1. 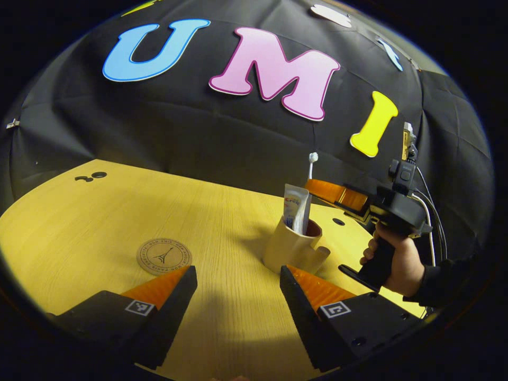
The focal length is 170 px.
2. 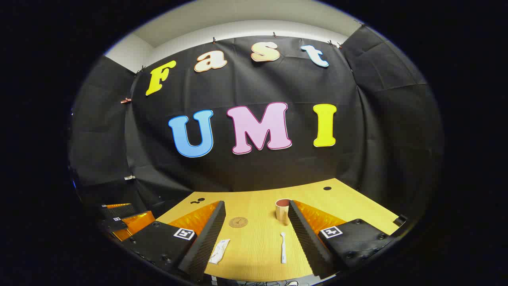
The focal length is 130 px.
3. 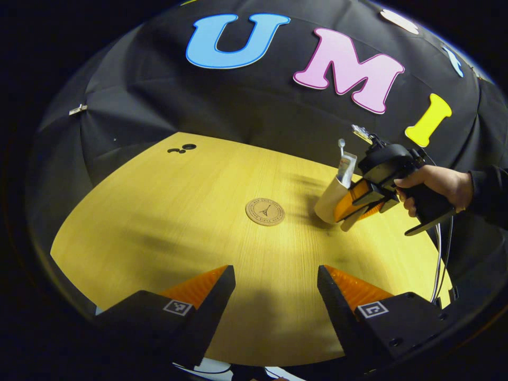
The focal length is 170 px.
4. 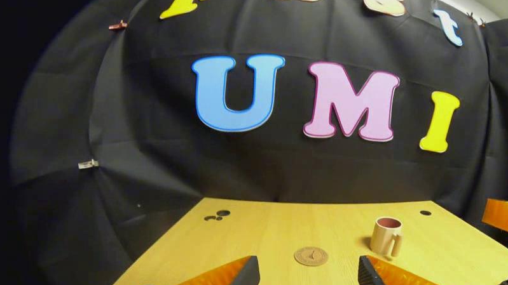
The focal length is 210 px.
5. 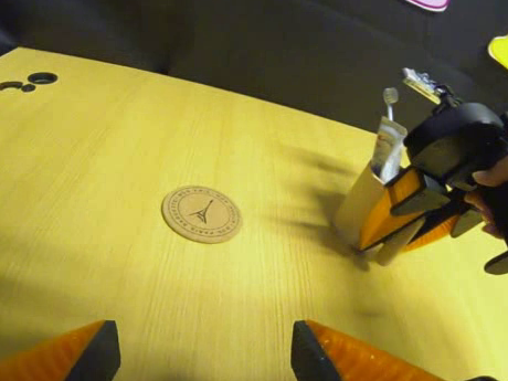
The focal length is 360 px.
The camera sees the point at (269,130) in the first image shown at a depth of 47.3 cm.
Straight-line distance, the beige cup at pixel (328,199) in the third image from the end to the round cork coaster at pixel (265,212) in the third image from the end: 14.3 cm.
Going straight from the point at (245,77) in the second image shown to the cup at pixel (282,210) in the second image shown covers 79.9 cm.
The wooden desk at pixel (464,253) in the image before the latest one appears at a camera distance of 25.0 cm.
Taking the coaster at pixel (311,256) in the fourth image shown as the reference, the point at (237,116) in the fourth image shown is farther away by 29.3 cm.
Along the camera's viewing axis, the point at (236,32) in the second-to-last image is 68.5 cm out.
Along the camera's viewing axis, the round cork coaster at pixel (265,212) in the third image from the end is 37.7 cm out.
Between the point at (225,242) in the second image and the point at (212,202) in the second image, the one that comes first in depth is the point at (225,242) in the second image.
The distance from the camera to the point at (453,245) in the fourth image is 30.9 cm.
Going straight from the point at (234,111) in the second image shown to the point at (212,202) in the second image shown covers 65.2 cm.
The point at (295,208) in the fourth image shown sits 72.7 cm from the camera.
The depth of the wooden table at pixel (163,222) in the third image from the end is 29.8 cm.
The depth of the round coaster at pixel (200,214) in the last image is 37.5 cm.
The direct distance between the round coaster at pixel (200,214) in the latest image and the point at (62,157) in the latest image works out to 18.2 cm.
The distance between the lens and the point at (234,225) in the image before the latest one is 61.4 cm.
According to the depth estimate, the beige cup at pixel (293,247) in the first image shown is 23.7 cm from the camera.
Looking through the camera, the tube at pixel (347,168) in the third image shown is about 29.6 cm away.
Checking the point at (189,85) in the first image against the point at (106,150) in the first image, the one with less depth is the point at (189,85) in the first image.
